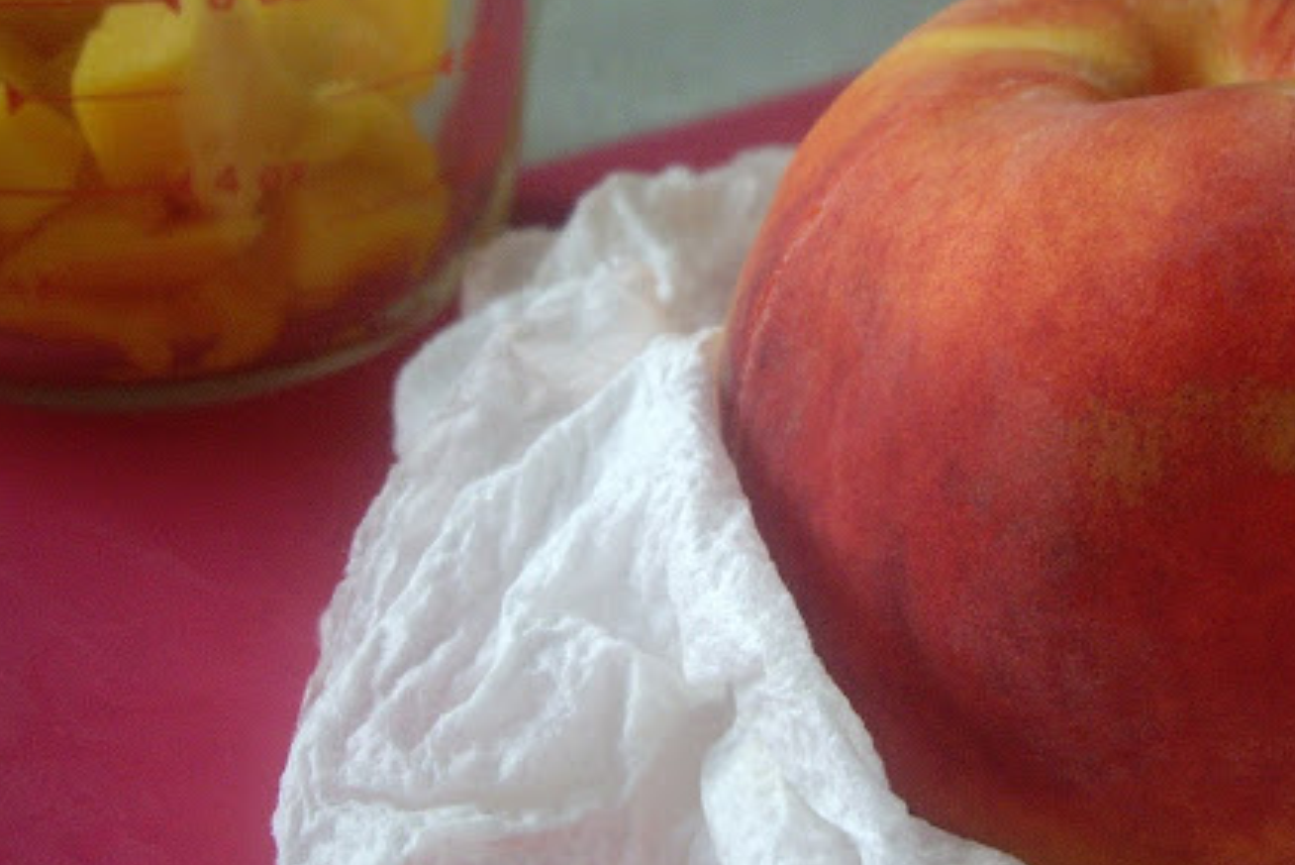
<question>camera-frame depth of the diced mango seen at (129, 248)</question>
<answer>about 33.1cm</answer>
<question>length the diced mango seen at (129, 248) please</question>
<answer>about 2.9cm</answer>
